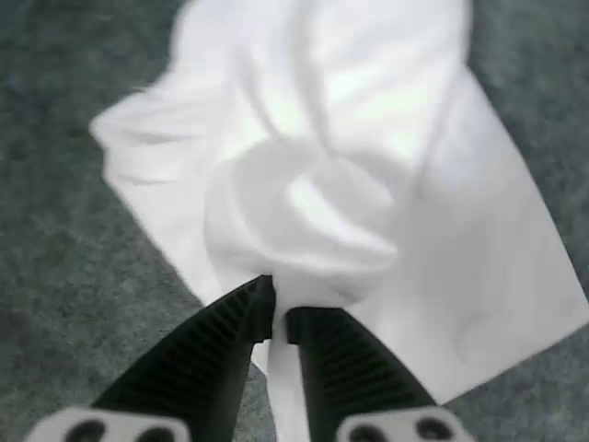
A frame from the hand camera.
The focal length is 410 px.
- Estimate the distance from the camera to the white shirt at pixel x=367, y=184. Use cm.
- Approximately 15.0 cm
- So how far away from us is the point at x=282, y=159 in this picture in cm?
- Approximately 14.7 cm
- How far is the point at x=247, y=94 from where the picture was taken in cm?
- Approximately 14.0 cm
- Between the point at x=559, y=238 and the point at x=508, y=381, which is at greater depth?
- The point at x=508, y=381
